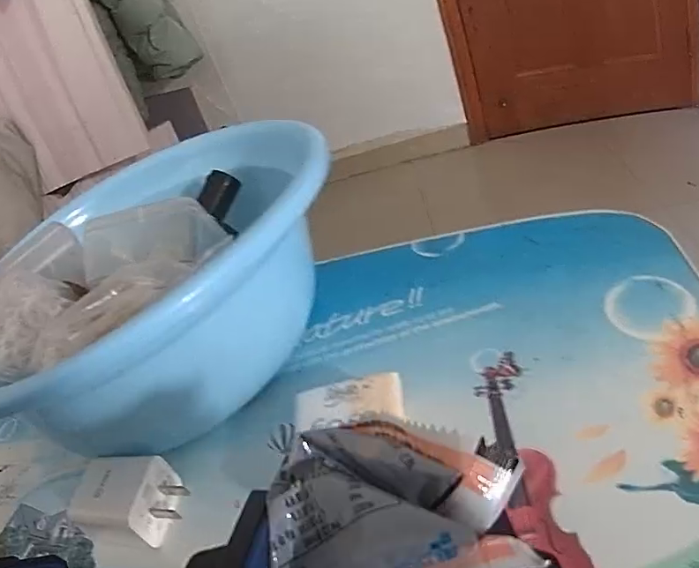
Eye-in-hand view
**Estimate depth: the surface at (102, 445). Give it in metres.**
0.22 meters

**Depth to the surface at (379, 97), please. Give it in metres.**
1.58 meters

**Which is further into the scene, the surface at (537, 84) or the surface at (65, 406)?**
the surface at (537, 84)

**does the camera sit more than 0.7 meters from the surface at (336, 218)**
yes

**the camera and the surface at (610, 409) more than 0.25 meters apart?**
no

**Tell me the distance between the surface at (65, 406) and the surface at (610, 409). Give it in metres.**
0.22 meters

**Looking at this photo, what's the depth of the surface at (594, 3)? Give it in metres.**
1.36 meters

